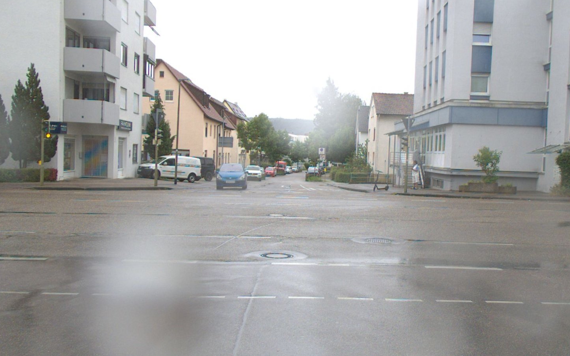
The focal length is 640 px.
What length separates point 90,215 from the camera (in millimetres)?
20326

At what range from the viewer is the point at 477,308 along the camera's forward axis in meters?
8.22

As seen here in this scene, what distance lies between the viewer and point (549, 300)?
9019mm

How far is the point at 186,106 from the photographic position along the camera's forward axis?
6603 cm

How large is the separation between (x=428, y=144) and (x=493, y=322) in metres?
39.2

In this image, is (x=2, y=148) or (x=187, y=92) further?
(x=187, y=92)

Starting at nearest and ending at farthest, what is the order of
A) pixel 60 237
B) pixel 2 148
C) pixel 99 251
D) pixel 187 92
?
pixel 99 251 < pixel 60 237 < pixel 2 148 < pixel 187 92

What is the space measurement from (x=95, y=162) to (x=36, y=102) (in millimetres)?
6976

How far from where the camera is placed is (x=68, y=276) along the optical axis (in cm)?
1074

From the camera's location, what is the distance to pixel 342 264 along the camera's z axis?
1229 cm

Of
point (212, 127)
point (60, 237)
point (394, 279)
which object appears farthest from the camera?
point (212, 127)

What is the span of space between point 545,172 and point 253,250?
88.3ft

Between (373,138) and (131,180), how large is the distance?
136 ft

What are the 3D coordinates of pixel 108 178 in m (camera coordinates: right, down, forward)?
(-10.93, 0.03, 39.81)

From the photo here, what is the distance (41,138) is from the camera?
34.3 meters

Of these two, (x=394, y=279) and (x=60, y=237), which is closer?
(x=394, y=279)

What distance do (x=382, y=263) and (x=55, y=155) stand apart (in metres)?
26.0

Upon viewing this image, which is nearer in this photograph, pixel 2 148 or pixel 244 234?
pixel 244 234

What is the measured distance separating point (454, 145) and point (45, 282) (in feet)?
100

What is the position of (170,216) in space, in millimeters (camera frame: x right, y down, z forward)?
(-3612, 1168, 20193)

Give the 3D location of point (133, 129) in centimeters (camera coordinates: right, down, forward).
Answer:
(-1073, -329, 4535)

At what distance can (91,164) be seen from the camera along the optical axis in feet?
131

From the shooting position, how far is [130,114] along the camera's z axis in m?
44.0
